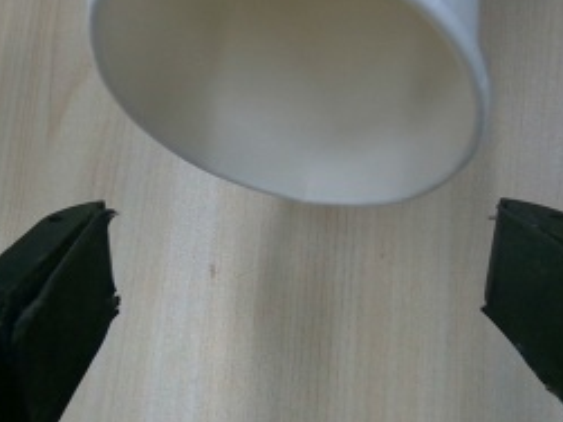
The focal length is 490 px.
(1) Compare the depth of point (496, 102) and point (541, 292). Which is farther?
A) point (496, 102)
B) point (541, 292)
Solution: A
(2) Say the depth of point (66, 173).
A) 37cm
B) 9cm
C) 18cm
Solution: C
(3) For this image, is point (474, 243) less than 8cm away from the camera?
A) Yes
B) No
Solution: B
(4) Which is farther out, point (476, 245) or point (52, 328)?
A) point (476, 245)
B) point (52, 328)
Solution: A
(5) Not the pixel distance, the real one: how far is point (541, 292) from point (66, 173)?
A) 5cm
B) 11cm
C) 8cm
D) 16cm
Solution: D
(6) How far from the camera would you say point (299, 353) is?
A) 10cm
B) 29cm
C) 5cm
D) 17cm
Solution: D
